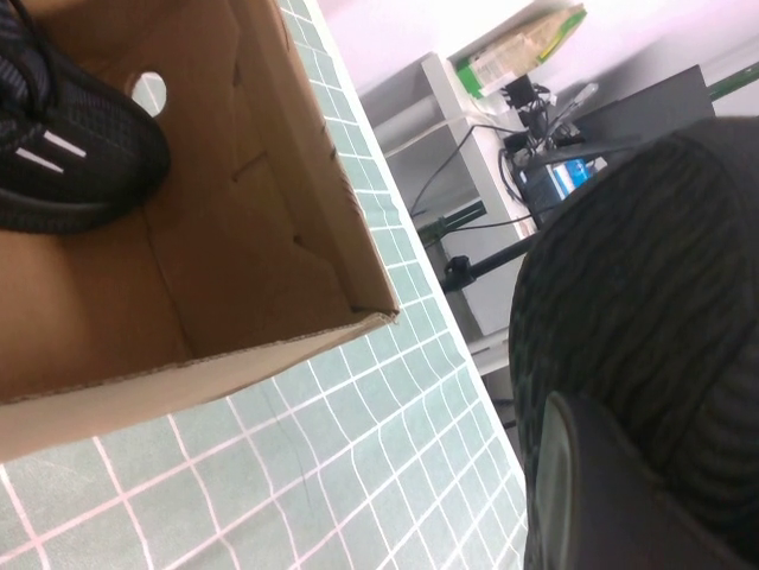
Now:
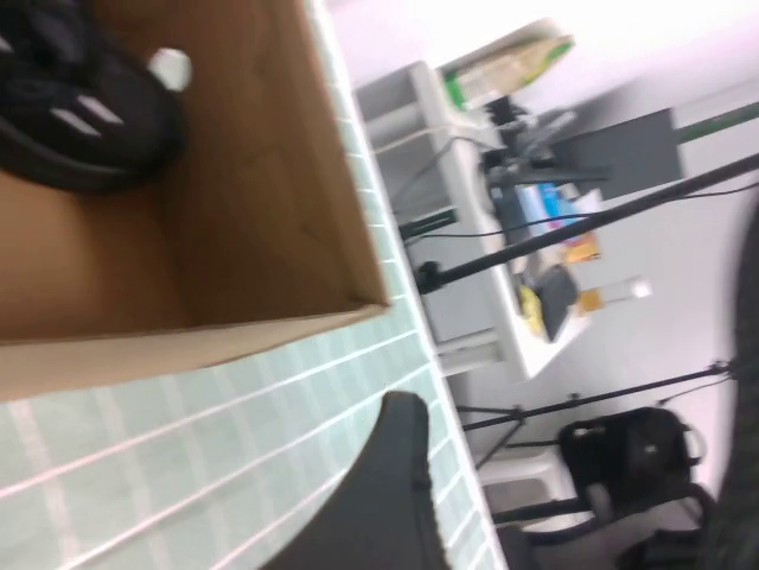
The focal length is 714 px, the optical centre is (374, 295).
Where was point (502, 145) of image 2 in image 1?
[523, 127]
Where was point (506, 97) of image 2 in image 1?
[524, 78]
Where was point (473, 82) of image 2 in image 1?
[487, 67]
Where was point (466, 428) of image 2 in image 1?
[522, 419]
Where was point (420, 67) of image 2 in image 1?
[431, 58]
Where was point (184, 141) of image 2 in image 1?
[166, 165]
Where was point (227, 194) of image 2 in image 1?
[215, 215]
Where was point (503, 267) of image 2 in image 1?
hidden
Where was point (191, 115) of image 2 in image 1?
[171, 137]
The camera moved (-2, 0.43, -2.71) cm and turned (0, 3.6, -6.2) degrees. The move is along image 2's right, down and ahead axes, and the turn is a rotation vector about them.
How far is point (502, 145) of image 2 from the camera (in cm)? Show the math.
Match in image 1: (523, 127)
Lens distortion: small
With the camera's turn undone = (523, 127) rotated by (0, -3.6, 6.2) degrees = (494, 143)
Shift in x = 494 − 502 = -8 px, too small to triangulate
Depth ≈ 141.2 cm
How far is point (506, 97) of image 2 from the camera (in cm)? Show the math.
Match in image 1: (524, 78)
Lens distortion: small
With the camera's turn undone = (524, 78) rotated by (0, -3.6, 6.2) degrees = (500, 95)
Shift in x = 500 − 506 = -6 px, too small to triangulate
Depth ≈ 133.3 cm
